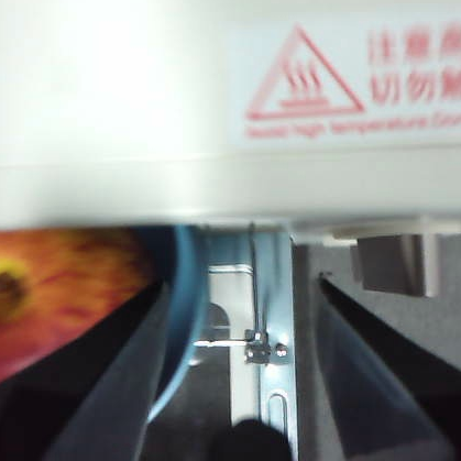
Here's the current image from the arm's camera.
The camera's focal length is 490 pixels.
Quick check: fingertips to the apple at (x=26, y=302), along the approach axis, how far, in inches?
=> Around 0.7 in to go.
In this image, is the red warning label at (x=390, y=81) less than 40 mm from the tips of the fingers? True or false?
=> False.
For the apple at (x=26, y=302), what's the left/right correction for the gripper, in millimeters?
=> Best guess: 68 mm to the left.
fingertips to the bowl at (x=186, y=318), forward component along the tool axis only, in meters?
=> The bowl at (x=186, y=318) is 0.029 m ahead.
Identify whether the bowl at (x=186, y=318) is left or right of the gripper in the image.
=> For the bowl at (x=186, y=318), it's left.
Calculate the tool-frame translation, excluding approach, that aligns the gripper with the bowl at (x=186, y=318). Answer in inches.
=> Move 0.8 in to the left and 1.2 in down.
